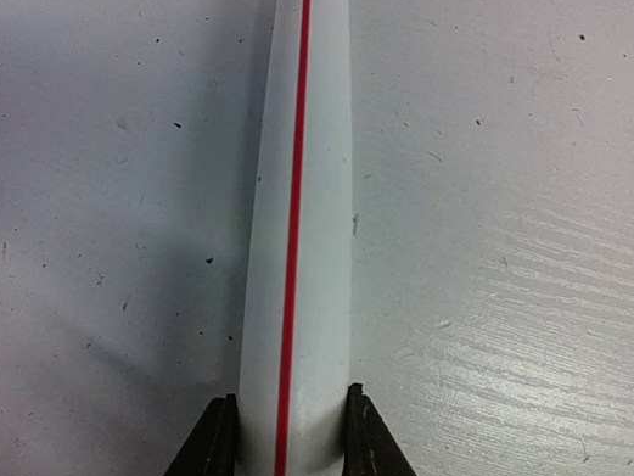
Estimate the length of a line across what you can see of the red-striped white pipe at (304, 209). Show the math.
Real size ≈ 2.7 cm
Opposite edges: (255, 206), (351, 213)
Apparent size = √((351 − 255)² + (213 − 206)²) = 96 px
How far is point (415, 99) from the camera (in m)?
0.128
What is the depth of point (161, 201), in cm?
12.8
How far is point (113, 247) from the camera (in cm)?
12.4
